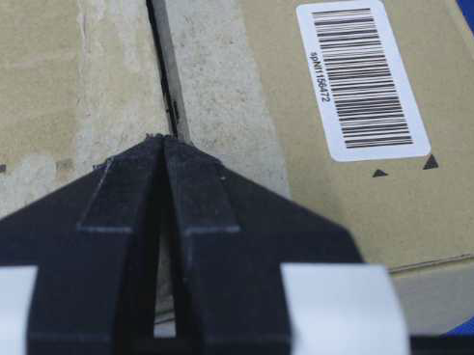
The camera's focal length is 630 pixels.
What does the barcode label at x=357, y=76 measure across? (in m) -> roughly 0.027 meters
